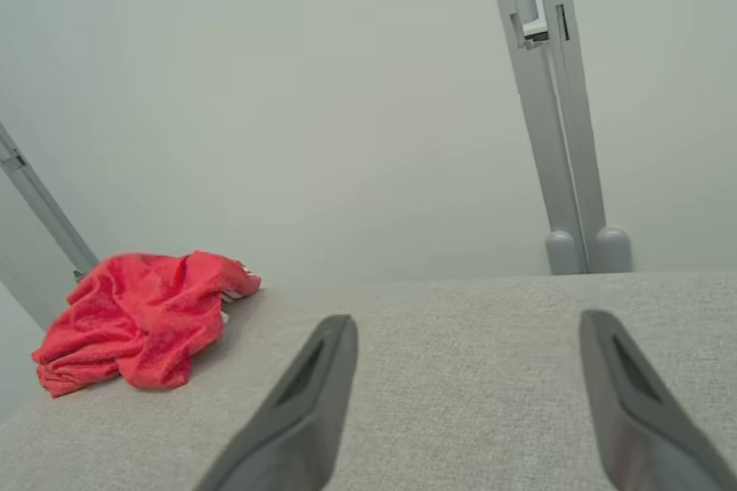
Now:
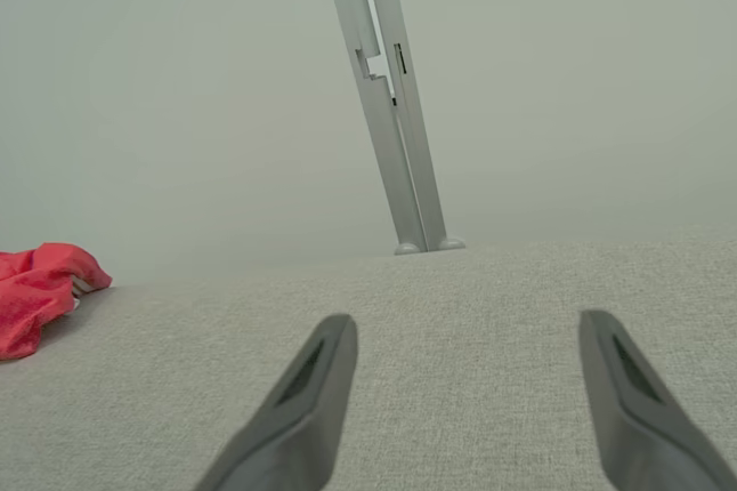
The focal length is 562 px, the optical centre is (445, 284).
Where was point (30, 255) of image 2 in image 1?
[183, 263]
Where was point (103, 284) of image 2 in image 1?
[252, 290]
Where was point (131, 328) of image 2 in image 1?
[276, 363]
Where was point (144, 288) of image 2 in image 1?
[289, 302]
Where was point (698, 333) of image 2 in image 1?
out of view
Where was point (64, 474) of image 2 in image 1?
out of view
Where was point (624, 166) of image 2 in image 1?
out of view
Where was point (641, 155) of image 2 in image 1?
out of view
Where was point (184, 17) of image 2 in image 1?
out of view
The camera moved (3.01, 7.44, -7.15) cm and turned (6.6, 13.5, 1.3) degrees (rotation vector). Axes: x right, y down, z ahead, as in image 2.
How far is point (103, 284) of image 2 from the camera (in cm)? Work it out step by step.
Same point in image 1: (252, 290)
Lens distortion: small
With the camera's turn undone = (252, 290) rotated by (-6.6, -13.5, -1.3) degrees = (86, 367)
Parallax in y = 367 − 284 = 83 px
Pixels from centre = 367 − 284 = 83 px
Depth = (focal length × move down − pixels from centre × move ahead) ÷ parallax = (562 × 7.44 − 83 × (-7.15)) ÷ 83 = (4181.28 − (-593.45)) ÷ 83 = 4774.73 ÷ 83 = 57.5 cm
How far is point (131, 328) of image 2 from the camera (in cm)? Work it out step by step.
Same point in image 1: (276, 363)
Lens distortion: small
With the camera's turn undone = (276, 363) rotated by (-6.6, -13.5, -1.3) degrees = (114, 449)
Parallax in y = 449 − 328 = 121 px
Pixels from centre = 449 − 284 = 165 px
Depth = (focal length × move down − pixels from centre × move ahead) ÷ parallax = (562 × 7.44 − 165 × (-7.15)) ÷ 121 = (4181.28 − (-1179.75)) ÷ 121 = 5361.03 ÷ 121 = 44.3 cm
